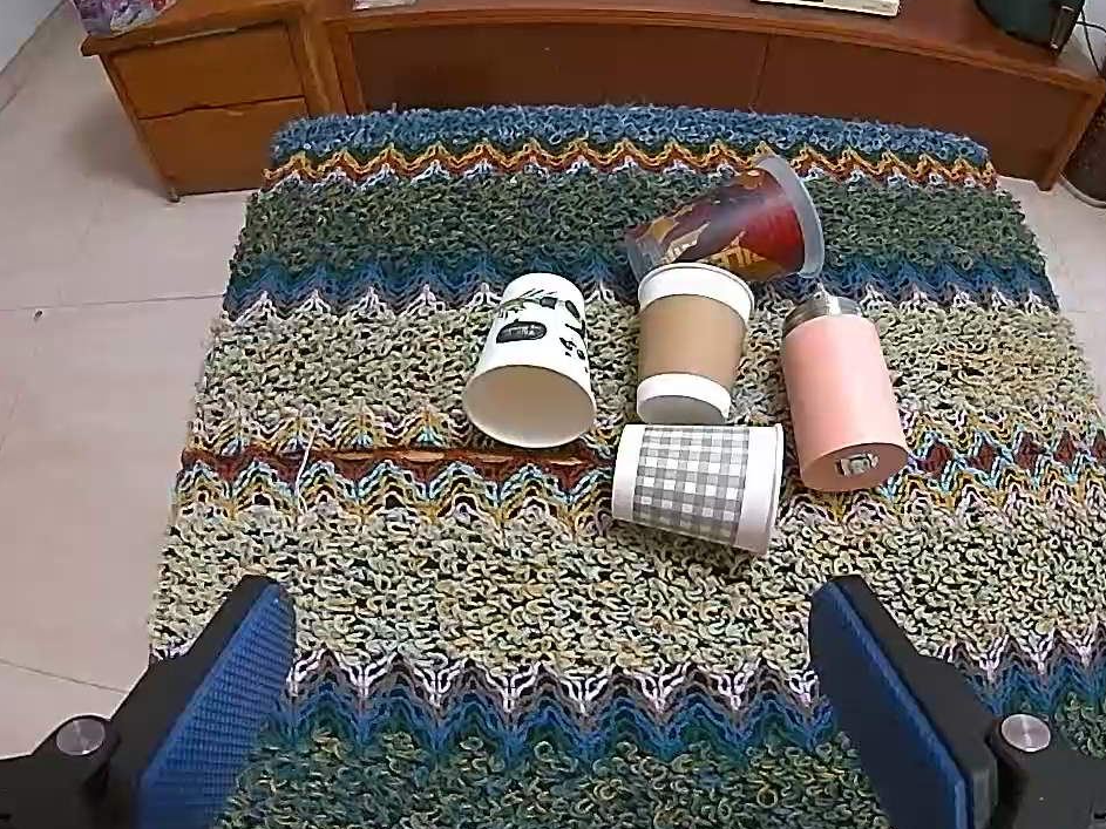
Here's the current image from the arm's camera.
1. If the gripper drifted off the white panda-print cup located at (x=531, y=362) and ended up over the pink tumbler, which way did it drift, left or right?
right
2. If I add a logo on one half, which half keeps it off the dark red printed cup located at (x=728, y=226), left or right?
left
